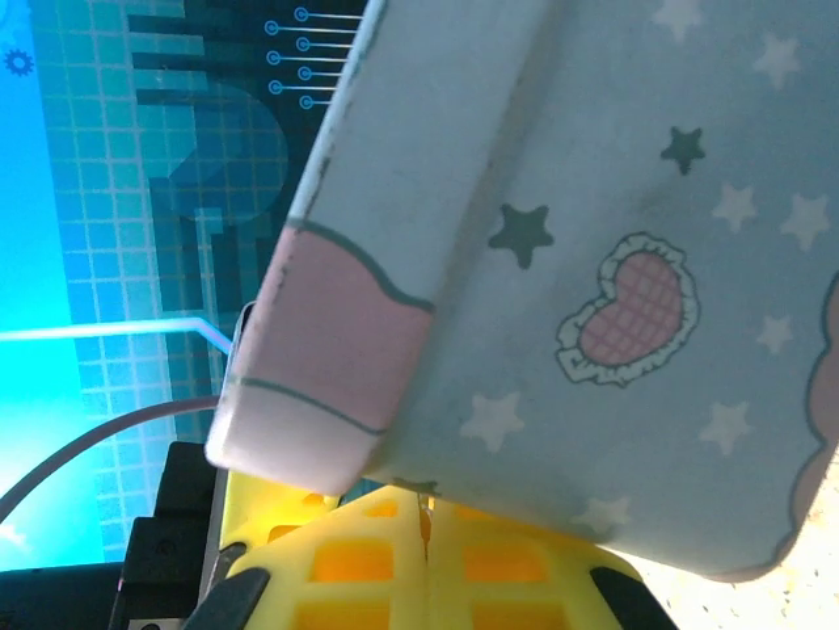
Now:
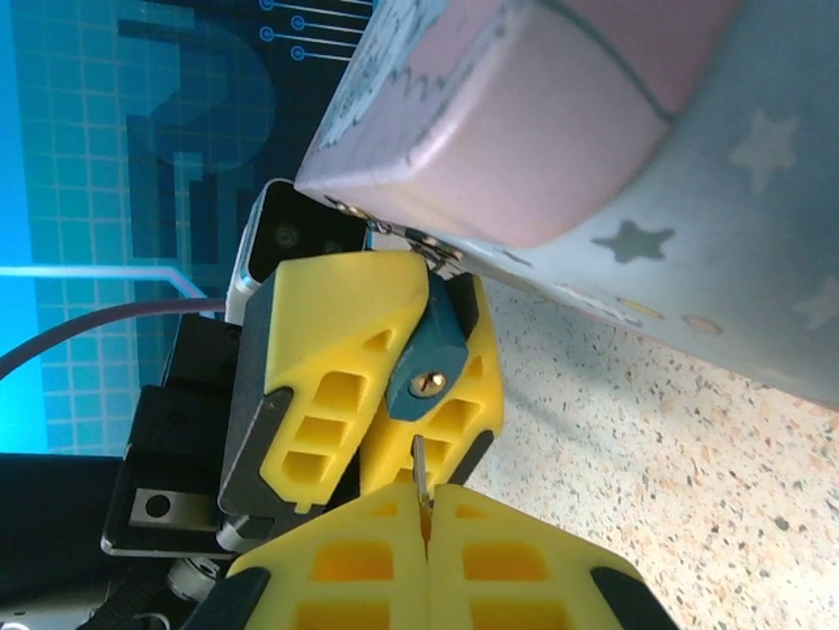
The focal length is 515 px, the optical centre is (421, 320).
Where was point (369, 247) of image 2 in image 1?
hidden
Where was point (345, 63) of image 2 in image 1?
hidden
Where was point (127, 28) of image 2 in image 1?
[145, 96]
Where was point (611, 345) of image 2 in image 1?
hidden
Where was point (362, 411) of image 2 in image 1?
hidden
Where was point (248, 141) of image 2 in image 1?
[264, 191]
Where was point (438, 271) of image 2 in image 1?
hidden
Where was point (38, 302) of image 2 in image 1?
[79, 360]
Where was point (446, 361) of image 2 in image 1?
hidden
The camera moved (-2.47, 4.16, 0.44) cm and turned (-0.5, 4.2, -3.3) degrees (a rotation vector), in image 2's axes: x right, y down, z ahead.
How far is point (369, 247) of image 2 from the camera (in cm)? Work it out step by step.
Match in image 1: hidden, so can't triangulate
Depth by eye ≈ 20.9 cm
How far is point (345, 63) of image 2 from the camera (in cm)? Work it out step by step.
Match in image 1: hidden, so can't triangulate
Depth by eye ≈ 68.7 cm
